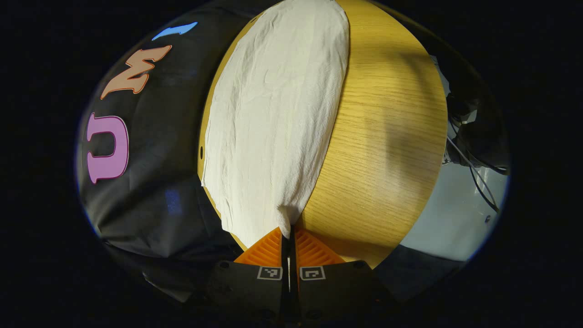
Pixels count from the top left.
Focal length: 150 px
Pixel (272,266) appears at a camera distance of 69 mm.
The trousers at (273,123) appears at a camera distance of 135 mm.
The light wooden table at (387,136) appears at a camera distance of 68 mm.
